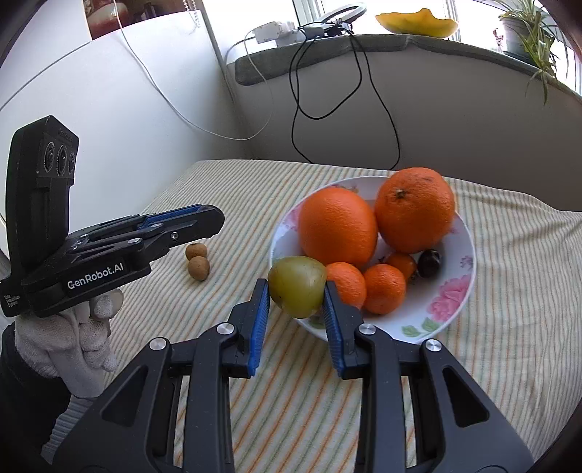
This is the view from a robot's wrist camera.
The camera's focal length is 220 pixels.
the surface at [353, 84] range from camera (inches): 14.8
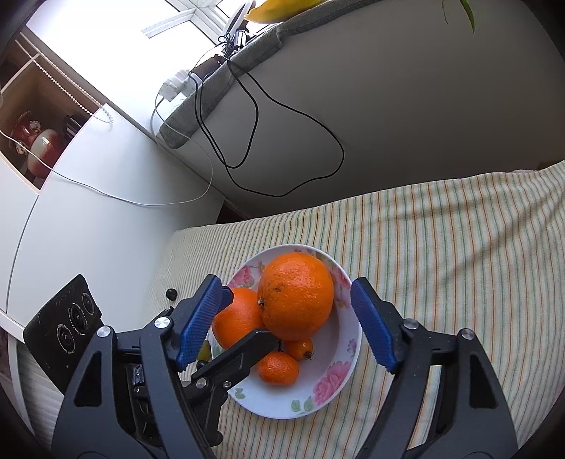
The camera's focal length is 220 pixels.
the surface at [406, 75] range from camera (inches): 9.5
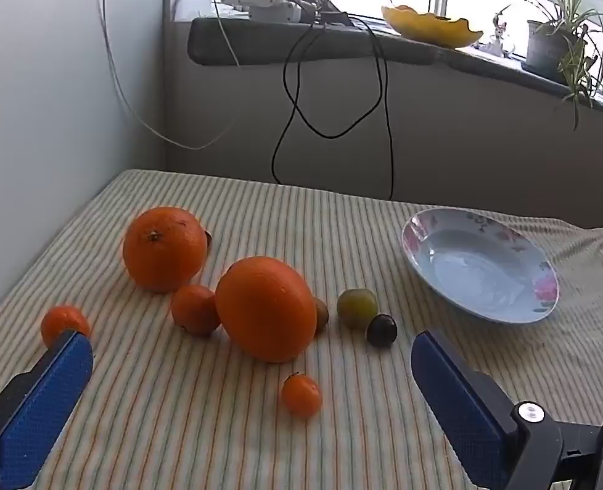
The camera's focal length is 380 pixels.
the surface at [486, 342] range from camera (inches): 11.6
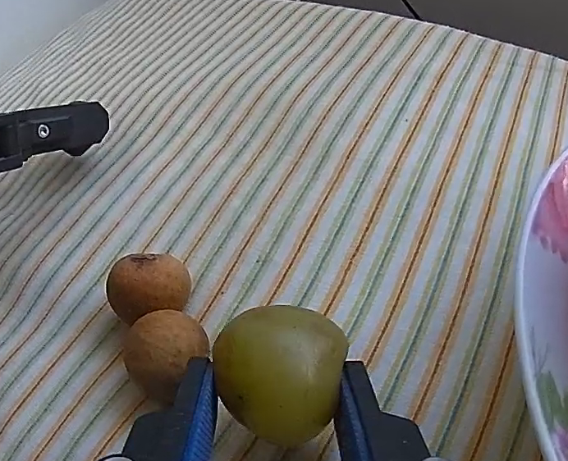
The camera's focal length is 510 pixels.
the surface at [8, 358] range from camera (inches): 6.2
